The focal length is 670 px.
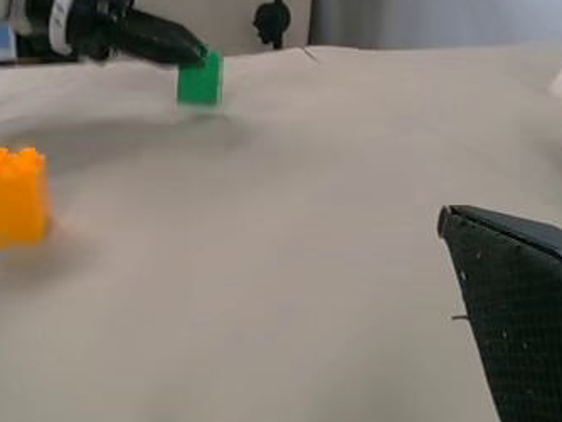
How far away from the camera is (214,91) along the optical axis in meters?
0.533

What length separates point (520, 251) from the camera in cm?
8.8

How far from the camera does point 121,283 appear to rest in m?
0.303

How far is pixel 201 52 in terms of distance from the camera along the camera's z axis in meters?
0.502

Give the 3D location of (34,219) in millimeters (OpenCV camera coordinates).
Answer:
(-124, 4, 323)

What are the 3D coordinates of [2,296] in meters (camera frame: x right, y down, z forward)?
(-0.124, 0.038, 0.285)

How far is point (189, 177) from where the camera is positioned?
16.32 inches

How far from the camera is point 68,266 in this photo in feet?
1.026

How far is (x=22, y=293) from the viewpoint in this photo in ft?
0.947

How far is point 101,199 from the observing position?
0.379 meters

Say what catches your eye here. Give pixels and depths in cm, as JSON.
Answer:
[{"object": "orange-yellow cube", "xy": [14, 197], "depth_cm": 31.5}]
